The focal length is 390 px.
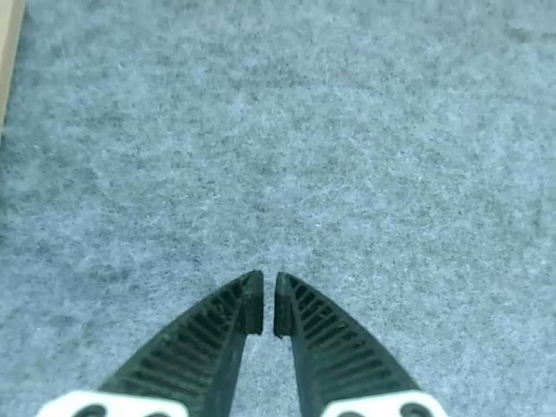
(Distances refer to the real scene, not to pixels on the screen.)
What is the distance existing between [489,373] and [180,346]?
154 millimetres

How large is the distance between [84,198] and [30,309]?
4.8 cm

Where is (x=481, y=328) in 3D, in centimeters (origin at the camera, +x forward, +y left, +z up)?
(18.3, -8.9, -5.6)

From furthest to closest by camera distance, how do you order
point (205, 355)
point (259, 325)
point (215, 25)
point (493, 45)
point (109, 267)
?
point (493, 45) > point (215, 25) > point (109, 267) > point (259, 325) > point (205, 355)

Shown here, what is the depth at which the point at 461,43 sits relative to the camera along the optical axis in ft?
0.660

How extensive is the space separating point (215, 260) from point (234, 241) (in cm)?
1.1

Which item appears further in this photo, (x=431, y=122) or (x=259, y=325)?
(x=431, y=122)

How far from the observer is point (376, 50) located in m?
0.192

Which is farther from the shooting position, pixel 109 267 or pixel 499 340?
pixel 499 340

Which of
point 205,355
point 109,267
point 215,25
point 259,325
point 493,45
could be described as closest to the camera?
point 205,355

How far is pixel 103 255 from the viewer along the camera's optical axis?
0.528ft

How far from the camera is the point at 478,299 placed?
18.5cm

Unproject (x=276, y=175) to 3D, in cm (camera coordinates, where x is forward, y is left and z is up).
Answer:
(17.6, 0.6, 1.5)

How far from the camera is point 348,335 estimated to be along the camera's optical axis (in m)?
0.098

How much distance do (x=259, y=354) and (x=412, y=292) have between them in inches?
2.91

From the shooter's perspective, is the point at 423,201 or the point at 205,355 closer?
the point at 205,355

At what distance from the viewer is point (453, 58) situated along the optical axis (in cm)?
19.9

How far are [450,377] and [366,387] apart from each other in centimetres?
11.8

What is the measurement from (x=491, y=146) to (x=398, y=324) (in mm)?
100

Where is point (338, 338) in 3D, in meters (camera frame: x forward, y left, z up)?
(0.097, -0.012, -0.032)

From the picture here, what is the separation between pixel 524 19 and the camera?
0.210 m

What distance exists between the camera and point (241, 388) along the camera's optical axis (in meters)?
0.163

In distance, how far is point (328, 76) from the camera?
186 millimetres
